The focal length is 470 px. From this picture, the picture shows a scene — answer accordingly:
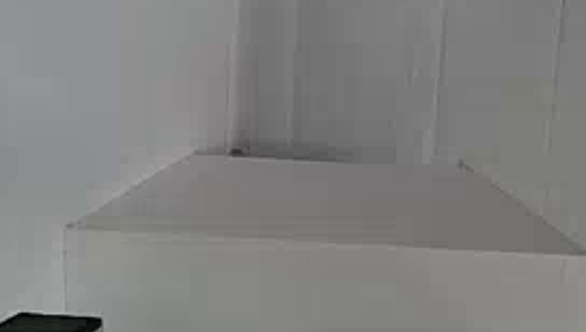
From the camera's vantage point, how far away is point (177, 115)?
602 mm

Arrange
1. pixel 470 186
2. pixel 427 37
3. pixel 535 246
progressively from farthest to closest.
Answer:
1. pixel 427 37
2. pixel 470 186
3. pixel 535 246

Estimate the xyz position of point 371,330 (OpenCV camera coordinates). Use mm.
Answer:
(61, 126, 361)

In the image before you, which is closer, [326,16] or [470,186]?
[470,186]

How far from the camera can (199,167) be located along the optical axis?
58.7 centimetres

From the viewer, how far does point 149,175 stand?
0.53 m

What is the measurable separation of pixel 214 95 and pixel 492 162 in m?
0.55

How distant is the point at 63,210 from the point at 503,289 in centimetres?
33.6

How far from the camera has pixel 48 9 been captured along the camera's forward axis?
0.33m

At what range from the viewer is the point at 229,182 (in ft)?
1.69

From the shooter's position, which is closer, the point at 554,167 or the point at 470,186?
the point at 470,186

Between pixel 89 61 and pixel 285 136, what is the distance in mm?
551

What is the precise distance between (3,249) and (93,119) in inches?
5.12

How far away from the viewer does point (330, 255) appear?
354mm

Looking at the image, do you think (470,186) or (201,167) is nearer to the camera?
(470,186)

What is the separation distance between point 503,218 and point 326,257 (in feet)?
0.59

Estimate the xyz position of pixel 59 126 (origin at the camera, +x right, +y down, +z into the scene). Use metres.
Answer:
(-0.169, -0.030, 0.353)

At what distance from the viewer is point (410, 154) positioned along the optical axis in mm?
901

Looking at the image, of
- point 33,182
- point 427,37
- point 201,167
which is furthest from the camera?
point 427,37

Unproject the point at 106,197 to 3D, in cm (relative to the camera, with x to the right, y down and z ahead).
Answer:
(-16.4, 2.7, 43.1)

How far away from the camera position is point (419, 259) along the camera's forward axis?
0.35m

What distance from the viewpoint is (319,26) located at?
2.861 feet

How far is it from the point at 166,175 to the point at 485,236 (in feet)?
1.12
